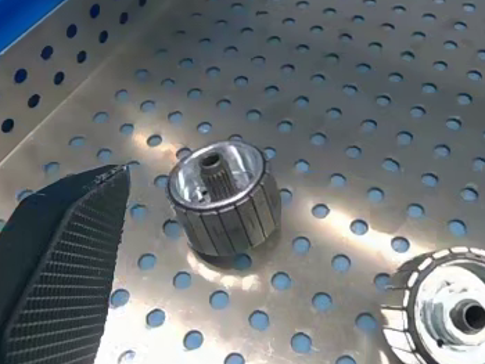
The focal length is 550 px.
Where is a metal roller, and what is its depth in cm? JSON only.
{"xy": [223, 195], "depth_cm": 20.7}
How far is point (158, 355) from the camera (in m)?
0.20
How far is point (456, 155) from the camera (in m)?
0.24
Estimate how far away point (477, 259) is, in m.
0.17
